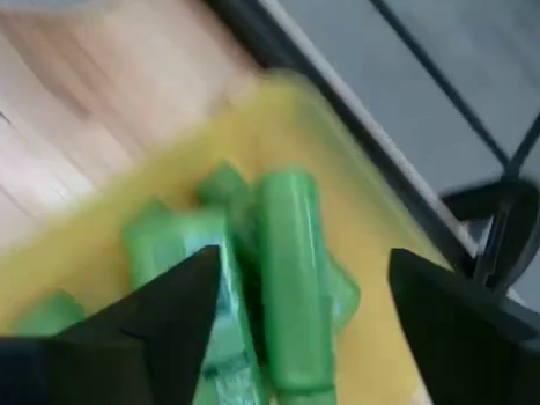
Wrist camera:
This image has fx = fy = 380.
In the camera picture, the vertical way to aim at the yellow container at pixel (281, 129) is up.
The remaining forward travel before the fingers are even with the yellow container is 6.5 cm.
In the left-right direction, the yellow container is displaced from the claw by 0.5 cm to the left.
